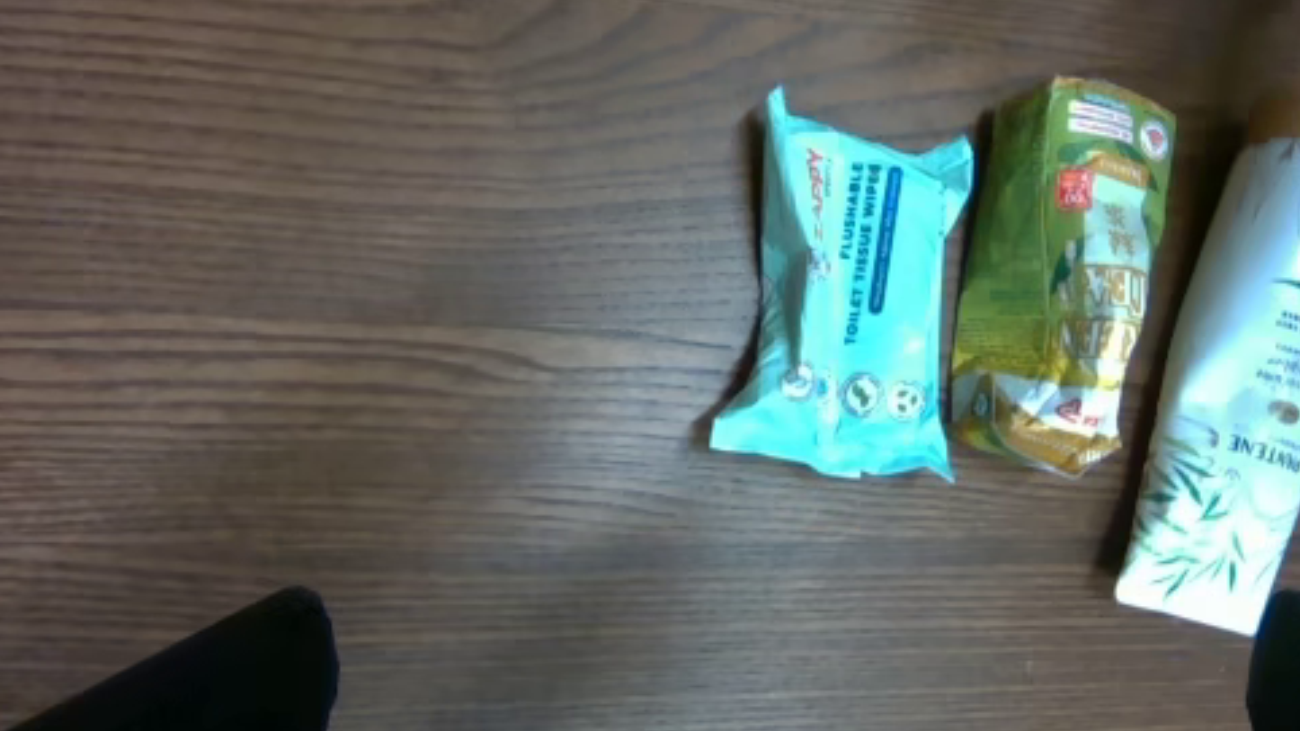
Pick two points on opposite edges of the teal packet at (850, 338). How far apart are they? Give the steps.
Actual span ≈ 11.0 cm
Edge pixels: (828, 474), (883, 147)
Apparent span = √((883 - 828)² + (474 - 147)²) = 332 px
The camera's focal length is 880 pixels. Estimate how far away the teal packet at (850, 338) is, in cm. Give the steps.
Depth = focal length × actual span / apparent span = 880 × 11.0 / 332 = 29.2 cm
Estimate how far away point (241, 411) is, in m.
0.270
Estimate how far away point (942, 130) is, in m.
0.339
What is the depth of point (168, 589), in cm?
25.9
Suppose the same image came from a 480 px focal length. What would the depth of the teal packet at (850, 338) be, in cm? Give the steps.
Depth = focal length × actual span / apparent span = 480 × 11.0 / 332 = 15.9 cm
